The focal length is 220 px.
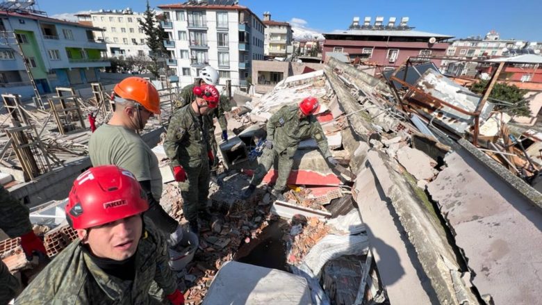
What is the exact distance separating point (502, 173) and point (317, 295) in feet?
6.90

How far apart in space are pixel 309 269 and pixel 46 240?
10.3ft

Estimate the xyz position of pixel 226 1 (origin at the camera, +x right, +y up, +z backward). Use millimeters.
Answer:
(-5006, 17186, -25094)

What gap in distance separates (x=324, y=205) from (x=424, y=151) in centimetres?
190

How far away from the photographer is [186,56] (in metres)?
27.3

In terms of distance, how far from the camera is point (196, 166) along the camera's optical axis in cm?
330

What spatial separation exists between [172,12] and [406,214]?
1237 inches

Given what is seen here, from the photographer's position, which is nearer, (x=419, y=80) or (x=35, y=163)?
(x=419, y=80)

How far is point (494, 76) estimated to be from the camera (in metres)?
3.21

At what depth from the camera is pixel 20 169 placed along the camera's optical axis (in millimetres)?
6730

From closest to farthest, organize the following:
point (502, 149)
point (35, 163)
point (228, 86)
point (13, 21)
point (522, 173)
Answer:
point (522, 173) < point (502, 149) < point (35, 163) < point (228, 86) < point (13, 21)

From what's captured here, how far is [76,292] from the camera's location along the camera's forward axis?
3.65ft

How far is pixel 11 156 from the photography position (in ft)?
26.3

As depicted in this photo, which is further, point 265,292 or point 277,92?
point 277,92

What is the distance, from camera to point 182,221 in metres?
3.89

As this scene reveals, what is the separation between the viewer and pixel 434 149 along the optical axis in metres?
2.96

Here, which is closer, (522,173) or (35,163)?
(522,173)

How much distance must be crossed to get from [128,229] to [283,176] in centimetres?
332

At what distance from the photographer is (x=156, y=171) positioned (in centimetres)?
233

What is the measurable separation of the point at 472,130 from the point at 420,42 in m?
31.2

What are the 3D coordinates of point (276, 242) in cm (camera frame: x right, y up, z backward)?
(9, -148, -363)

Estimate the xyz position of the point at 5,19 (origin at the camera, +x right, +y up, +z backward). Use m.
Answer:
(-23.50, 11.77, -19.61)

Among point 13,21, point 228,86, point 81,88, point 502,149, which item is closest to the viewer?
point 502,149
